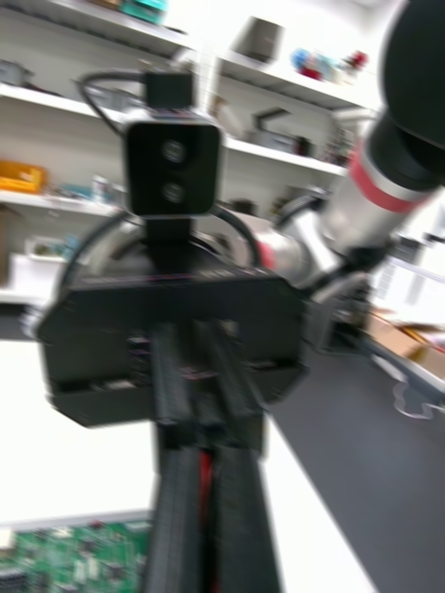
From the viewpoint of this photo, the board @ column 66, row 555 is 1.0 ft away.
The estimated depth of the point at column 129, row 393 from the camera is 0.5 ft.
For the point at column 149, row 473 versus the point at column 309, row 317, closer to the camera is the point at column 149, row 473.
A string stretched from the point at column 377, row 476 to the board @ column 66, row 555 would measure 5.9 ft.
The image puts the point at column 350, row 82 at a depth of 8.6 ft.
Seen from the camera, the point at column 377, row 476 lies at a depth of 5.6 ft.
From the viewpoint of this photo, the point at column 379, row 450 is 6.2 ft away.
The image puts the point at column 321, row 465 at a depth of 5.6 ft.
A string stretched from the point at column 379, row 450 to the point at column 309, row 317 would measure 4.4 ft.
